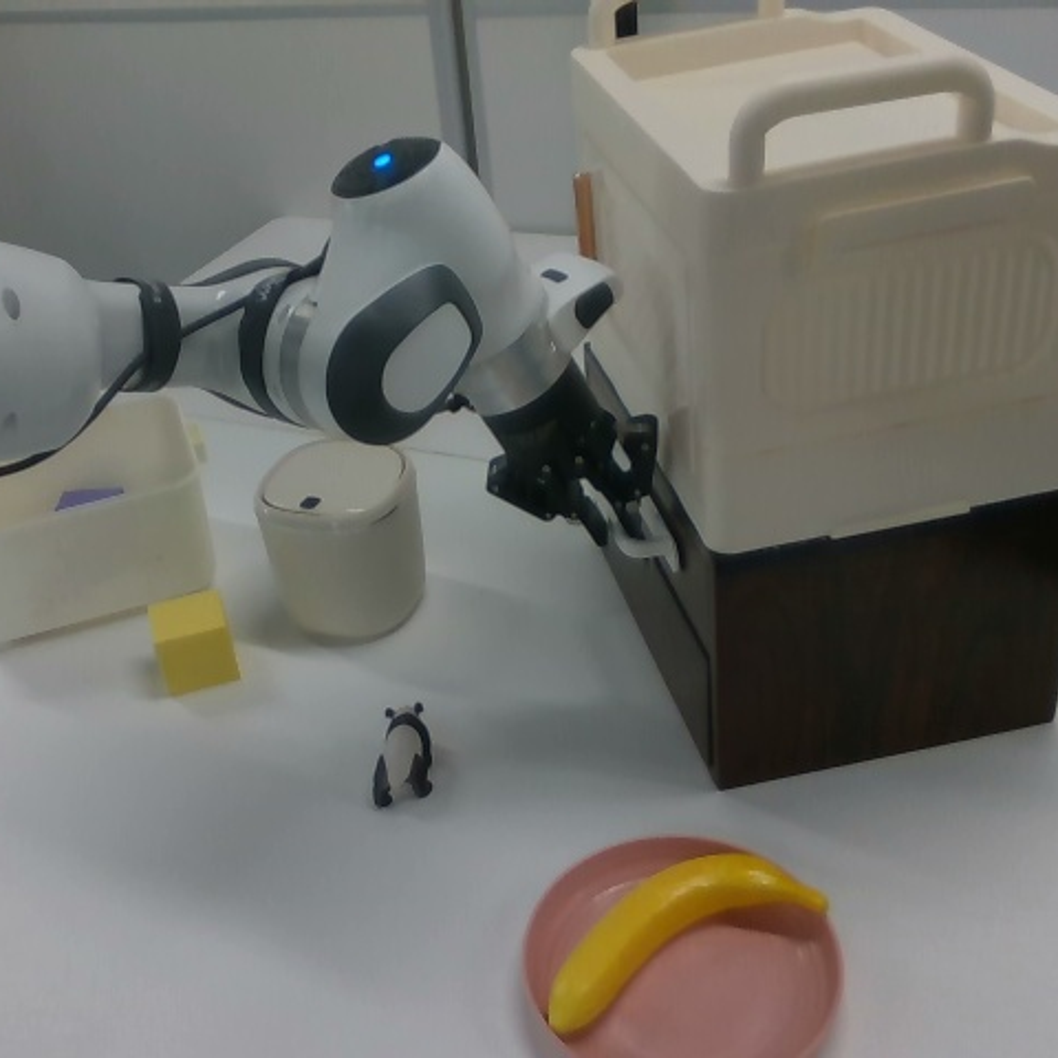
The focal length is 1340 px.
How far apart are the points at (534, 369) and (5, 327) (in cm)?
35.7
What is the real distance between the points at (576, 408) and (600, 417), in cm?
3.1
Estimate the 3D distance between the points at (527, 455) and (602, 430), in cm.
5.6
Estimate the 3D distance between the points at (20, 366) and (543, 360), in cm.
35.5
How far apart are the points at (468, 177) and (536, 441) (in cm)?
19.1
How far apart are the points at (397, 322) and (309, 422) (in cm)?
8.7
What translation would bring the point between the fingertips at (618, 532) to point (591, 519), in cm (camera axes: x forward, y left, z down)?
-1.4, 2.2, -1.0
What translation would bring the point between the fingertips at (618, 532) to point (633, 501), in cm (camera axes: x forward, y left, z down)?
-2.6, -0.8, -2.3
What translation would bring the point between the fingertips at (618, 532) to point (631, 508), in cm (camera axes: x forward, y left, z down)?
-3.3, -0.5, -1.8
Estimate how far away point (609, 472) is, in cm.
95.6
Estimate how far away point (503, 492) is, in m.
0.974
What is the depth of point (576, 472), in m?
0.951
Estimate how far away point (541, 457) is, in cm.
90.4
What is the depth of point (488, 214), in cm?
79.4
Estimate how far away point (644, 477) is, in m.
0.944
